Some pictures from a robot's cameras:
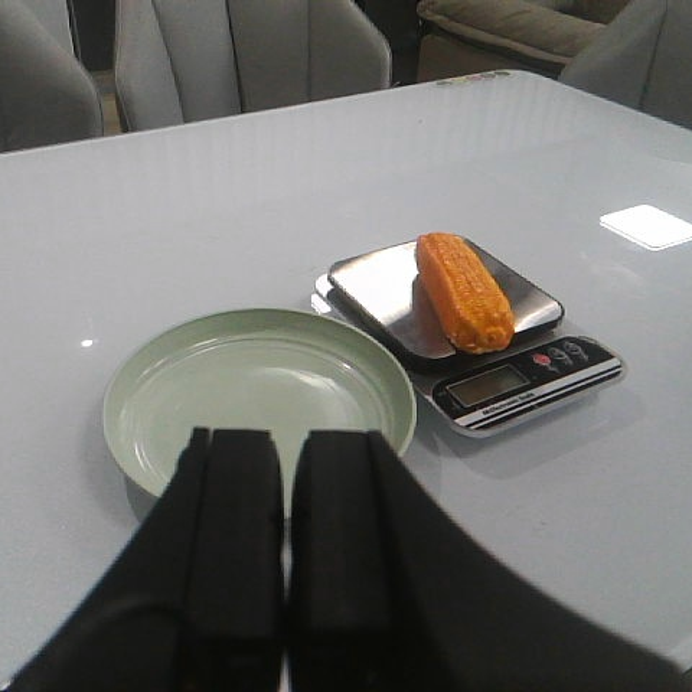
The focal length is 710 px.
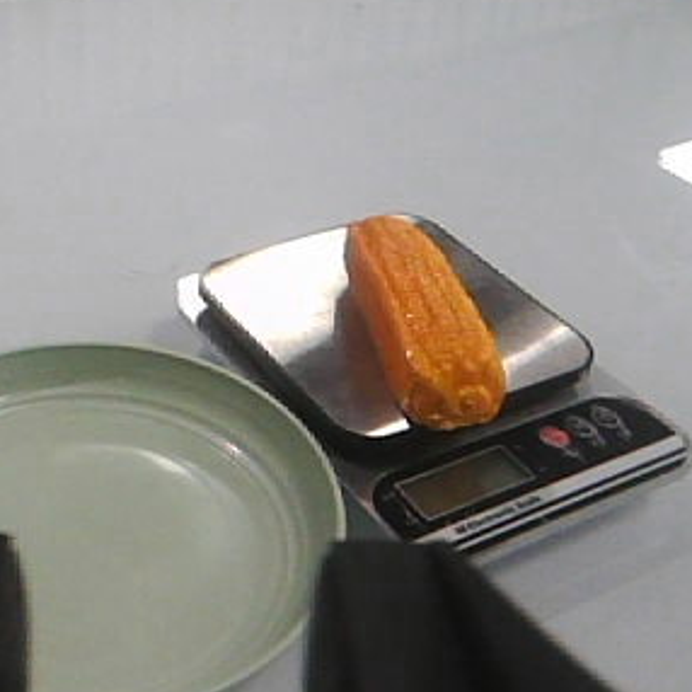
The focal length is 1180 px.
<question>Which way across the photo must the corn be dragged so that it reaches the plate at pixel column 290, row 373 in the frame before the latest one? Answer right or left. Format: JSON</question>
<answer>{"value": "left"}</answer>
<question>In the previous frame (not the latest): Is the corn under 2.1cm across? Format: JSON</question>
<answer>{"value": false}</answer>
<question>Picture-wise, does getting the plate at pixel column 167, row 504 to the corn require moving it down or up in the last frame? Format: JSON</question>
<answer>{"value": "up"}</answer>
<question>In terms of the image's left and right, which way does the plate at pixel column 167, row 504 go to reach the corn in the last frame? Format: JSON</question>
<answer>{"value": "right"}</answer>
